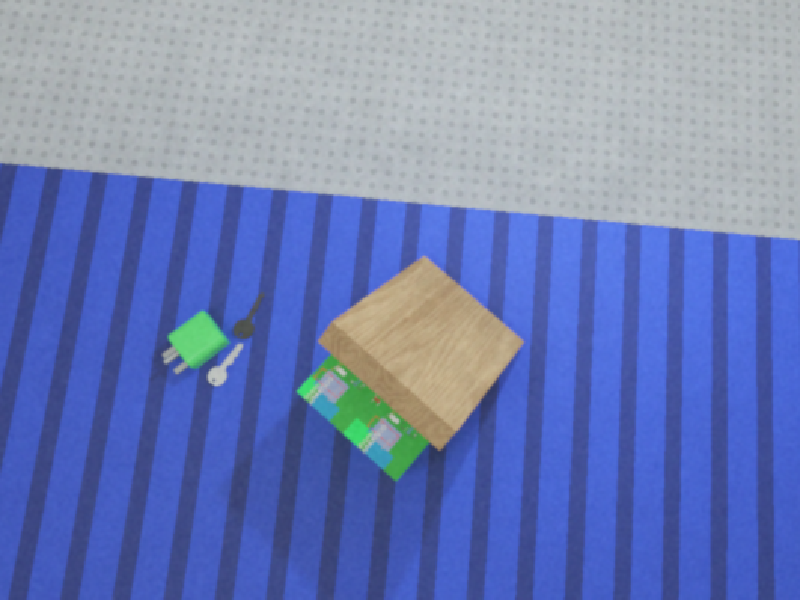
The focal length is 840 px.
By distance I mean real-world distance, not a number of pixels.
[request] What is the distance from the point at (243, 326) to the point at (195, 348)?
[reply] approx. 0.061 m
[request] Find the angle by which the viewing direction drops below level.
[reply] approx. 80°
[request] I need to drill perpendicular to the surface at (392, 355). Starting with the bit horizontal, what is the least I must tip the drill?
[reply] approx. 38°
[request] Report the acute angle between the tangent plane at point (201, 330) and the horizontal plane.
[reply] approx. 0°
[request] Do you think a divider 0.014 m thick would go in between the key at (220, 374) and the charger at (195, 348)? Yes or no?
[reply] no
